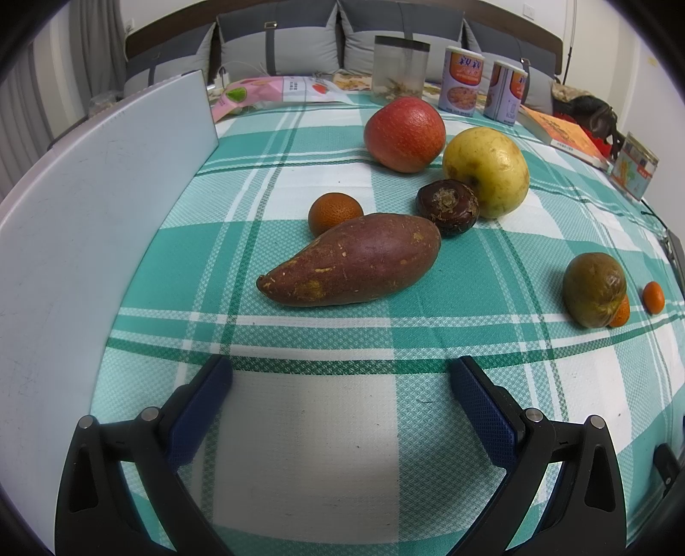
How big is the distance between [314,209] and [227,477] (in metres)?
0.139

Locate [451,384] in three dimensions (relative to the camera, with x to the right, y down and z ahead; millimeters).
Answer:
(50, 45, 105)

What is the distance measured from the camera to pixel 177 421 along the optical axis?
0.061 metres

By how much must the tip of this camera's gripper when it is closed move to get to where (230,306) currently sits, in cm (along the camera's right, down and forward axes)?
(-5.7, -2.3, 0.0)

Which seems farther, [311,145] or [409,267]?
[311,145]

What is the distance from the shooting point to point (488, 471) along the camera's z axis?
0.079m

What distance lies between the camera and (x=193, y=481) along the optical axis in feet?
0.254

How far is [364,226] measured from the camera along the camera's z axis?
11.5 cm

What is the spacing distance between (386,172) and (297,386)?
0.179 m

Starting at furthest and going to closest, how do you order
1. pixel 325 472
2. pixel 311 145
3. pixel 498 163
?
pixel 311 145 > pixel 498 163 > pixel 325 472

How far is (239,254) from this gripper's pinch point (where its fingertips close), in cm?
8.3

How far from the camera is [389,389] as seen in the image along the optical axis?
4.14 inches

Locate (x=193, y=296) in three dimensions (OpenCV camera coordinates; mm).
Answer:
(-83, 7, 135)

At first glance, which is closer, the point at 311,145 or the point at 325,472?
the point at 325,472

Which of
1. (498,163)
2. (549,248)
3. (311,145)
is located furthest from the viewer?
(311,145)

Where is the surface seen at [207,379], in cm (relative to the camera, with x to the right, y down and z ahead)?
(-5.0, 3.6, 8.6)

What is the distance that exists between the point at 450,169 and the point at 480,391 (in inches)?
5.83

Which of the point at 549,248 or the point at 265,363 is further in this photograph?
the point at 549,248

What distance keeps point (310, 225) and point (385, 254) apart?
5.3cm

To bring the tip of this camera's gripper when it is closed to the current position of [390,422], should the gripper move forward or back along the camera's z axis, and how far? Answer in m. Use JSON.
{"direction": "back", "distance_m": 0.034}

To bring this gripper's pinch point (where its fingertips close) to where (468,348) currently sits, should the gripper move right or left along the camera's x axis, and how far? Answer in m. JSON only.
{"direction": "right", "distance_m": 0.062}

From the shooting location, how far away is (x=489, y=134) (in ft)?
0.444

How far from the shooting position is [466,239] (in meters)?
0.158

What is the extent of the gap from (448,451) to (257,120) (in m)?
0.396

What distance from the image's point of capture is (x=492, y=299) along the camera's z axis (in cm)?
13.1

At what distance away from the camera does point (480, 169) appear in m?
0.142

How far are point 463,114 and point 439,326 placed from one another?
1.290 ft
